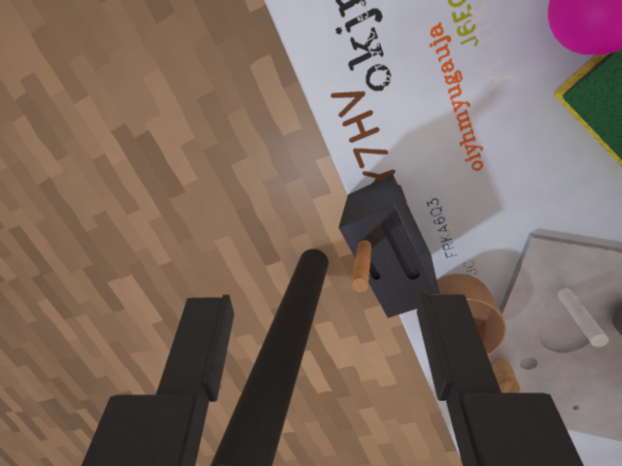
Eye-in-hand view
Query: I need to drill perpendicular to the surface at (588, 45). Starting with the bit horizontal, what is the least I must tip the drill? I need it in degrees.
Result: 26
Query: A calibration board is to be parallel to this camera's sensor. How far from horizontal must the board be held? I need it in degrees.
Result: 27
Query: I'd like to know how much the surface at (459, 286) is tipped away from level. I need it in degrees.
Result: 88
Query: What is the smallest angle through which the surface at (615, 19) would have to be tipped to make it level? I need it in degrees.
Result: 26
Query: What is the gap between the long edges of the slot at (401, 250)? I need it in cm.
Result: 1.1
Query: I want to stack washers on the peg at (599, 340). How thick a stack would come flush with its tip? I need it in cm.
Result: 6.6
